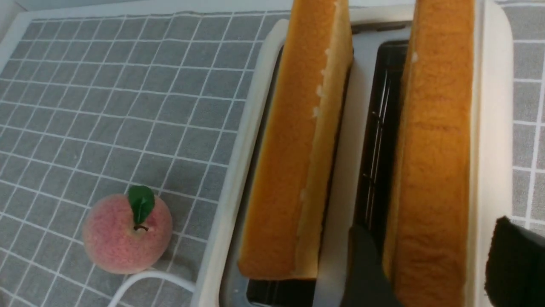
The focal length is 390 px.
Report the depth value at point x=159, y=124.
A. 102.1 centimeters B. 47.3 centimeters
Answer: B.
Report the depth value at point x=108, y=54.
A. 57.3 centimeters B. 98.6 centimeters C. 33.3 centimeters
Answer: A.
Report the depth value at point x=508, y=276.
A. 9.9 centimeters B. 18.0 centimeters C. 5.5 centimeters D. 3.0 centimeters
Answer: A.
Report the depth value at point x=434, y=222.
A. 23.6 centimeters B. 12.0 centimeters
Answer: B.
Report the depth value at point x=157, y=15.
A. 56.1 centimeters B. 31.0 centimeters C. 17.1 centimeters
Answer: A.
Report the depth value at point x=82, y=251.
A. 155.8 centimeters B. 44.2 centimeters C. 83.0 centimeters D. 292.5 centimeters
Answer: B.
